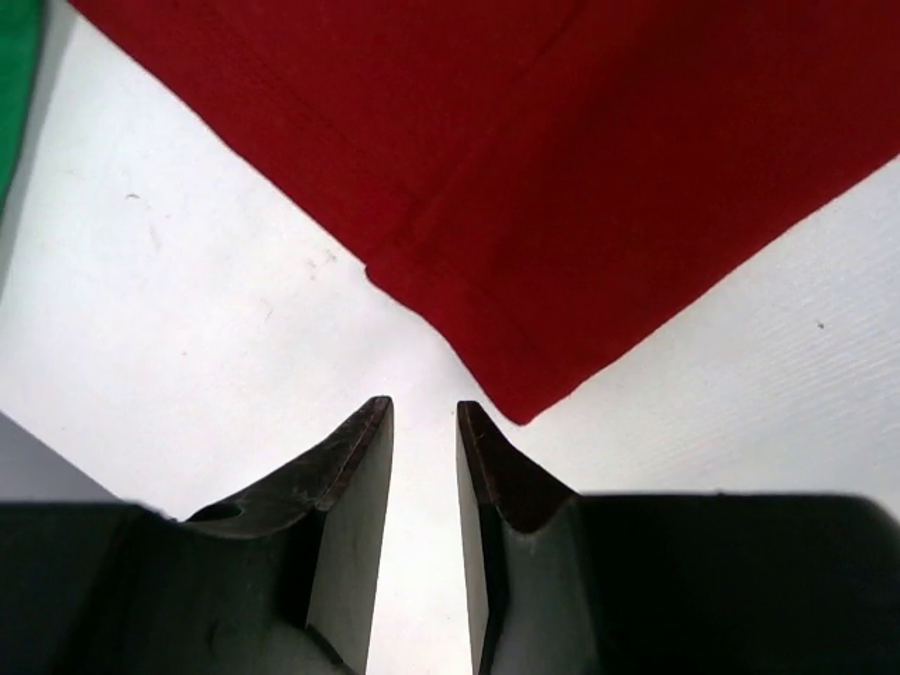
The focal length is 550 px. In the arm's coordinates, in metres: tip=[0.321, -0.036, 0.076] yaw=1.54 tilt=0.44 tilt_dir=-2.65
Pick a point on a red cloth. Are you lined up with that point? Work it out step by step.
Red cloth: pixel (544, 172)
Spot straight below the gripper: (468, 312)
Offset right in the picture ≈ 0.023 m
Offset up in the picture ≈ 0.052 m
Picture right, in the arm's axes = (cos(yaw), sin(yaw)) = (cos(1.54), sin(1.54)) = (0.031, 1.000)
Picture up, in the arm's axes = (-sin(yaw), cos(yaw)) = (-1.000, 0.031)
Move = offset right × picture right + offset up × picture up = 0.023 × (0.031, 1.000) + 0.052 × (-1.000, 0.031) = (-0.051, 0.025) m
New position = tip + move = (0.321, -0.036) + (-0.051, 0.025) = (0.270, -0.011) m
Distance to move = √((-0.051)² + 0.025²) = 0.057 m
Lined up (within 0.02 m)? 0.057 ≥ 0.02, so no
